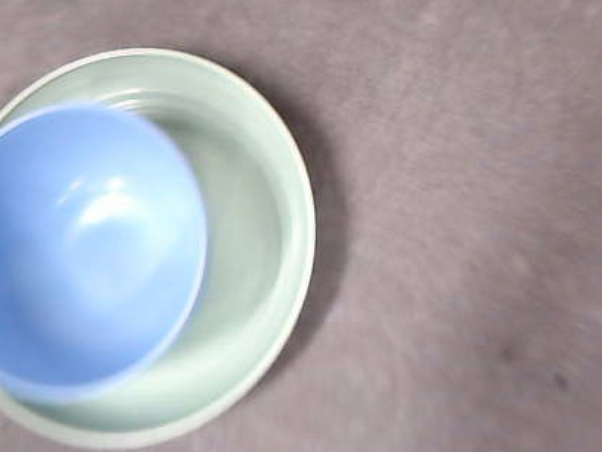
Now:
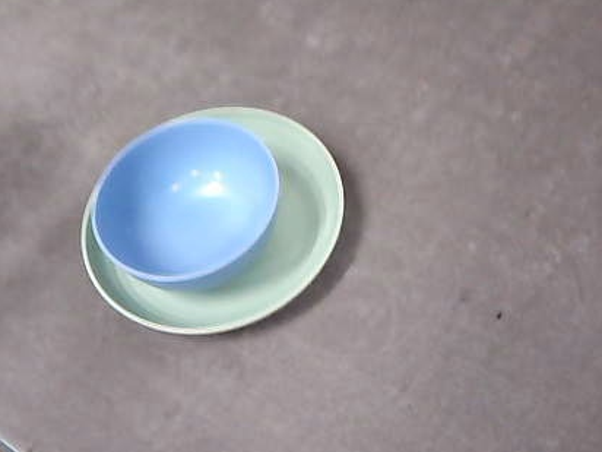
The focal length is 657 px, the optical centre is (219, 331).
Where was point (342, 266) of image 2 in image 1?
[321, 305]
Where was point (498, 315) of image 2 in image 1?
[560, 381]
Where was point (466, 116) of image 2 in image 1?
[507, 17]
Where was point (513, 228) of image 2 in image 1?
[583, 228]
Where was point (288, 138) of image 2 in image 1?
[224, 90]
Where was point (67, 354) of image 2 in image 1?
out of view
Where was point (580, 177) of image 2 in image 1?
out of view
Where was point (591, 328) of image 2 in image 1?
out of view
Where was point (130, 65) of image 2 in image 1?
out of view
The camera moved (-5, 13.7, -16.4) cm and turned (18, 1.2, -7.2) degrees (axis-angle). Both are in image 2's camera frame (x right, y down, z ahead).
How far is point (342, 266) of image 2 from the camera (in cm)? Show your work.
In image 1: (321, 305)
Lens distortion: small
Corrected for the turn = (321, 305) rotated by (-18, -1.2, 7.2) degrees = (300, 528)
Disparity in y = 528 − 266 = 262 px
Pixels from centre = 528 − 331 = 197 px
Depth = (focal length × move down − pixels from centre × move ahead) / disparity = (657 × 13.7 − 197 × (-16.4)) / 262 = (9000.9 − (-3230.8)) / 262 = 12231.7 / 262 = 46.7 cm
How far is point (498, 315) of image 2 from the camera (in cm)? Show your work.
In image 1: (560, 381)
Lens distortion: small
Corrected for the turn = (560, 381) rotated by (-18, -1.2, 7.2) degrees = (549, 646)
Disparity in y = 646 − 315 = 331 px
Pixels from centre = 646 − 331 = 315 px
Depth = (focal length × move down − pixels from centre × move ahead) / disparity = (657 × 13.7 − 315 × (-16.4)) / 331 = (9000.9 − (-5166)) / 331 = 14166.9 / 331 = 42.8 cm
